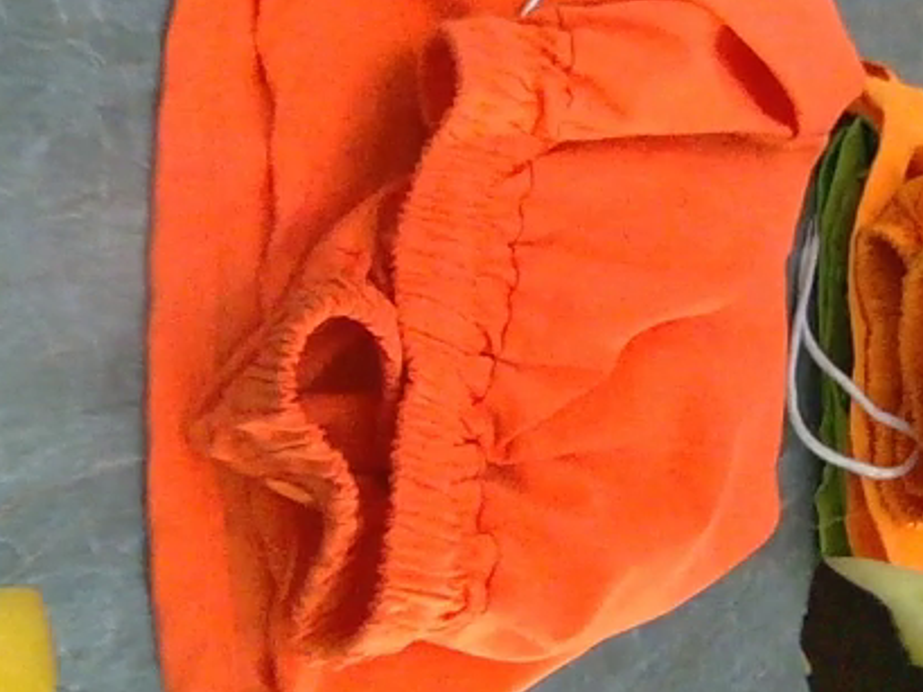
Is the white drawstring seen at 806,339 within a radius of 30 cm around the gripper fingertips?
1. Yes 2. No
2.
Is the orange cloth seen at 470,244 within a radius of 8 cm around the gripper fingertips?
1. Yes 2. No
2.
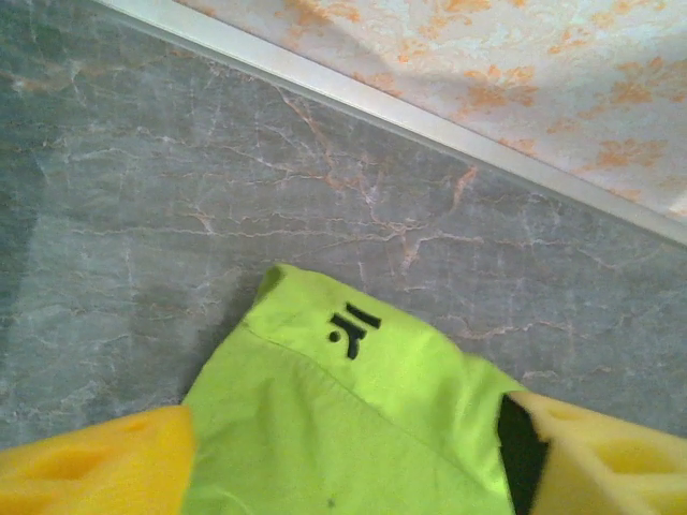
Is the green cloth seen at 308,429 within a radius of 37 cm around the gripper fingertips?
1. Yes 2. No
1.
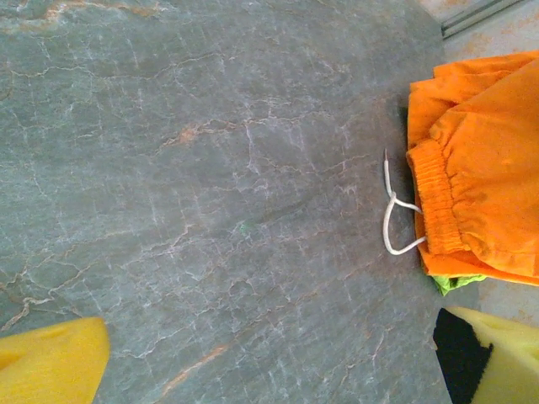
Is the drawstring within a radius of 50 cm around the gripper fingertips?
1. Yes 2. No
1.
